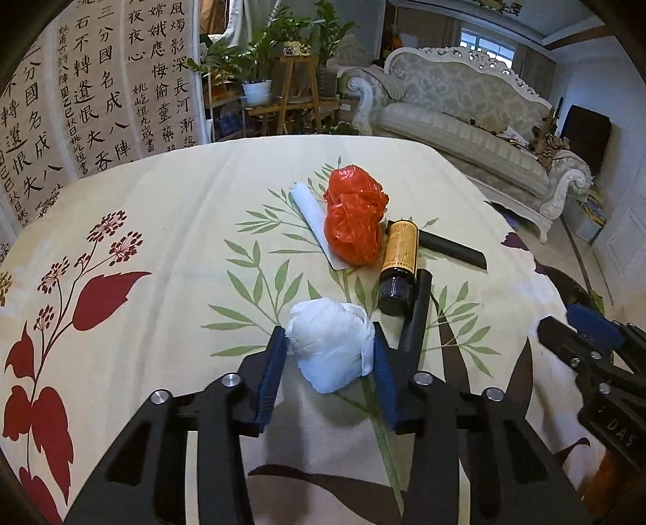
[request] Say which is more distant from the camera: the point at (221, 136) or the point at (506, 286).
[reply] point at (221, 136)
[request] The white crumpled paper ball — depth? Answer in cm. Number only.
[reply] 10.2
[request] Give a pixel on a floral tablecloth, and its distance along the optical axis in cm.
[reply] (162, 226), 18.8 cm
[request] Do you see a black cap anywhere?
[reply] yes
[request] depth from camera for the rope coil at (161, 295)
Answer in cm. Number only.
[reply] no rope coil in view
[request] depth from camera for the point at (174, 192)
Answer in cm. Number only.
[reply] 22.7
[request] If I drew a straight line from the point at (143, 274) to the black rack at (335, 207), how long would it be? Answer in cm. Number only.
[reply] not found
